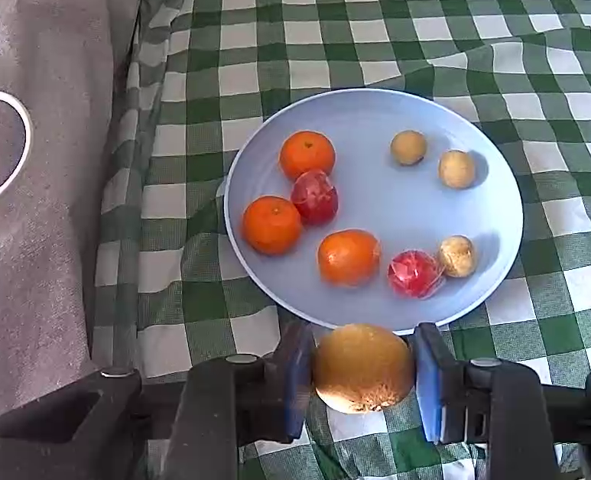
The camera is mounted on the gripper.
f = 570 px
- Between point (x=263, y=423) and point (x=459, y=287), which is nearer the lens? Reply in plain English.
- Comparing how far point (x=459, y=287) and point (x=263, y=423) are from the camera, the nearer is point (x=263, y=423).
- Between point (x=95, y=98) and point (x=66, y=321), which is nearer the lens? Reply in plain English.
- Comparing how far point (x=66, y=321) and point (x=95, y=98) are from the camera, the nearer is point (x=66, y=321).
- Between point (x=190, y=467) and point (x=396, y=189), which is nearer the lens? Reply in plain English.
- Comparing how far point (x=396, y=189) and point (x=190, y=467) are from the camera, the nearer is point (x=190, y=467).
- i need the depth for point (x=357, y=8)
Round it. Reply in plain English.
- From the lens, point (x=357, y=8) is about 51 centimetres away.
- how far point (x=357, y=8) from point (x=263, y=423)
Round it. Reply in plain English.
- In the real scene, point (x=357, y=8) and point (x=263, y=423) are separated by 48 centimetres, point to point.
